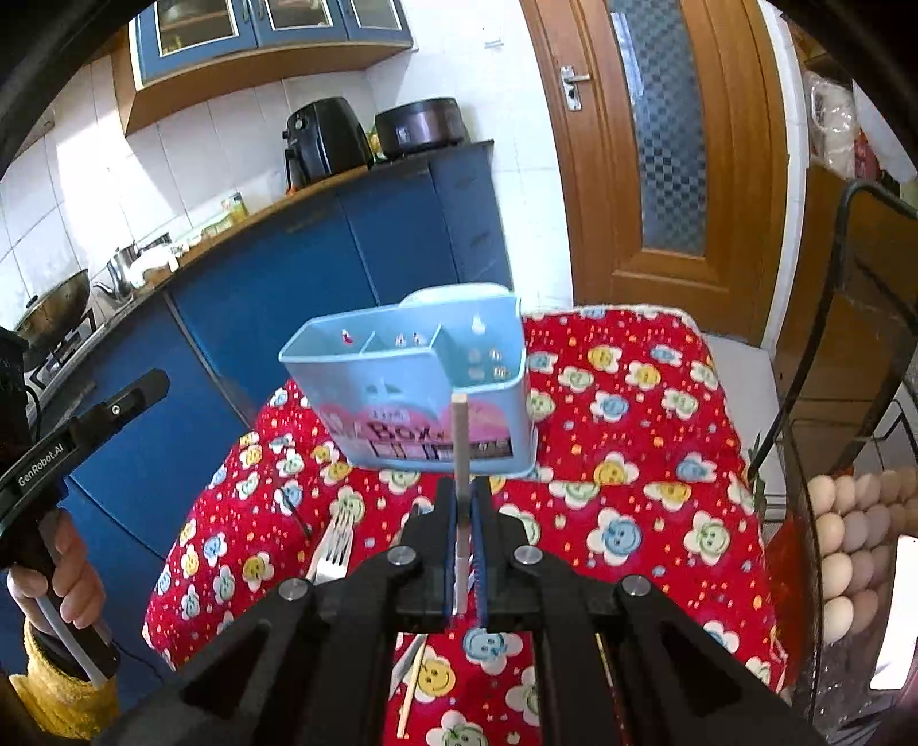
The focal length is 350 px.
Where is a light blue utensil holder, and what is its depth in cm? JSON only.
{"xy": [413, 391], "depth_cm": 23.9}
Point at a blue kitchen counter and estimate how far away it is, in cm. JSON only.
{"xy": [322, 258], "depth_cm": 73.0}
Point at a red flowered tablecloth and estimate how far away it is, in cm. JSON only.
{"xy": [631, 459], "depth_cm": 27.0}
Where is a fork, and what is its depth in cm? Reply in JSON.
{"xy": [339, 544], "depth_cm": 27.0}
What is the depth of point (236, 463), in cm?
37.3
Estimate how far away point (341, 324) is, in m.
0.295
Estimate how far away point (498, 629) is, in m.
0.065
